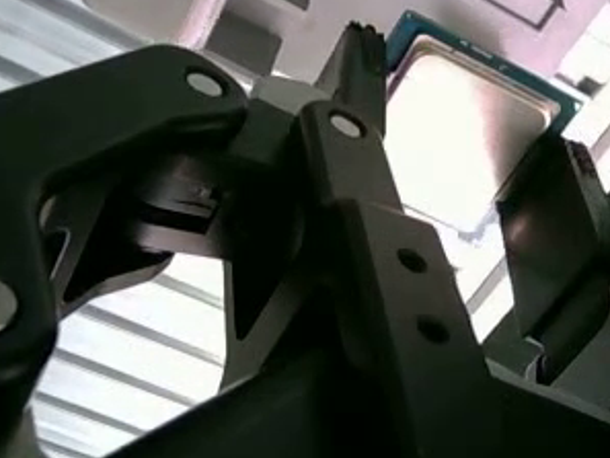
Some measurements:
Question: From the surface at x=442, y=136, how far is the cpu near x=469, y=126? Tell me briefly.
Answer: That's roughly 0.5 centimetres.

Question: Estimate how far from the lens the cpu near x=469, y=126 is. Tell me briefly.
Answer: About 14.5 centimetres.

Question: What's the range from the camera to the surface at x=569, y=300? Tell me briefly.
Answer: It's 12.8 centimetres away.

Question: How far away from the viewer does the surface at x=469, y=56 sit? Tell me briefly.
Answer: It's 13.8 centimetres away.

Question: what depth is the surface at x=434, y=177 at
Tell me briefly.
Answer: Estimated at 15.1 centimetres.

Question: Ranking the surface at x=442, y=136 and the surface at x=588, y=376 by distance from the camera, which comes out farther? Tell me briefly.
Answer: The surface at x=442, y=136 is deeper.

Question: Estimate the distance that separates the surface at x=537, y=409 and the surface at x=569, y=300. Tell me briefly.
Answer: Estimated: 4.7 centimetres.

